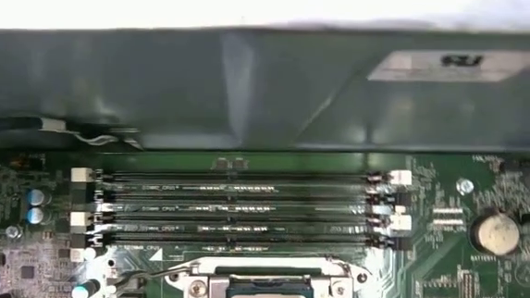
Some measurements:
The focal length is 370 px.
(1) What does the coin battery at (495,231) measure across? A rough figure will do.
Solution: around 1 inch
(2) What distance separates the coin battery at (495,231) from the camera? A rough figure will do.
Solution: around 7 inches
